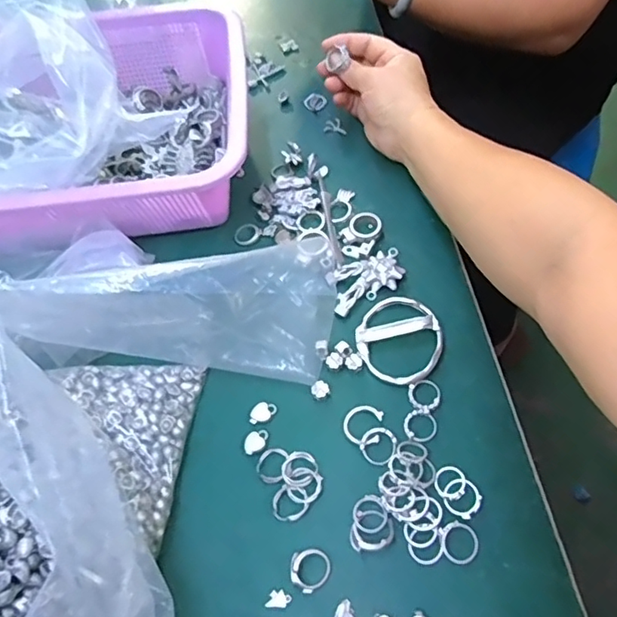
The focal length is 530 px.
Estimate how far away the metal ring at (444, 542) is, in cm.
30.6
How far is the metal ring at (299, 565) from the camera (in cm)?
30.1
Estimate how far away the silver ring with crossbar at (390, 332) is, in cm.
37.3
